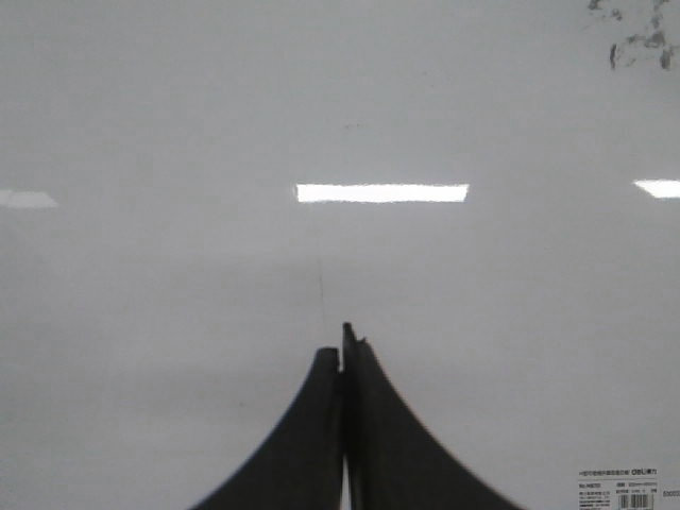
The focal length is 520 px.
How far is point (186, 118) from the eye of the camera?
31.2 centimetres

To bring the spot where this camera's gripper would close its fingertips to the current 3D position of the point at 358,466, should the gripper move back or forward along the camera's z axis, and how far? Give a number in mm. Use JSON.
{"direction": "back", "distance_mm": 33}

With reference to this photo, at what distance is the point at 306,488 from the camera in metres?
0.07

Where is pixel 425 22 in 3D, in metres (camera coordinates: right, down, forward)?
(0.052, -0.129, 0.310)

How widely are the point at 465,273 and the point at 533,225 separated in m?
0.05

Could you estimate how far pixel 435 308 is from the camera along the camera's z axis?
0.993ft

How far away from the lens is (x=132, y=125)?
12.31 inches

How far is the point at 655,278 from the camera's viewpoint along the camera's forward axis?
298mm

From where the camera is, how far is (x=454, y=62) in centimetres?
30.9

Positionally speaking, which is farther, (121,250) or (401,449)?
(121,250)

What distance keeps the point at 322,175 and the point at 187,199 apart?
0.265ft

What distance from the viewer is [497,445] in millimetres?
299

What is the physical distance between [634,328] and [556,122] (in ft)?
0.41

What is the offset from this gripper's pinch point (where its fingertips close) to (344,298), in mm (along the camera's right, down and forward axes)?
(2, 0, 188)

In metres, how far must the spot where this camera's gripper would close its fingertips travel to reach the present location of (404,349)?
0.19

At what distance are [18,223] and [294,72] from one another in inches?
7.37

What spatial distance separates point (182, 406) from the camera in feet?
1.02

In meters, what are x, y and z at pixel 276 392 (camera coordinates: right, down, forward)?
(-0.035, 0.088, 0.306)

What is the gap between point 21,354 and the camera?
0.32m

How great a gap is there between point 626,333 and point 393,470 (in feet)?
0.90

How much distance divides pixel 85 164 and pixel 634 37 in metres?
0.33

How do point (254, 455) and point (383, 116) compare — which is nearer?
point (254, 455)

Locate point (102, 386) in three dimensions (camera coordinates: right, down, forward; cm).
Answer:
(-13.9, 8.5, 31.3)

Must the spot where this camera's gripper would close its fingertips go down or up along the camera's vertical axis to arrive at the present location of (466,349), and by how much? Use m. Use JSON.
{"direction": "down", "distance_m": 0.029}

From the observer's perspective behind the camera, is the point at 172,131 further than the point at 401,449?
Yes
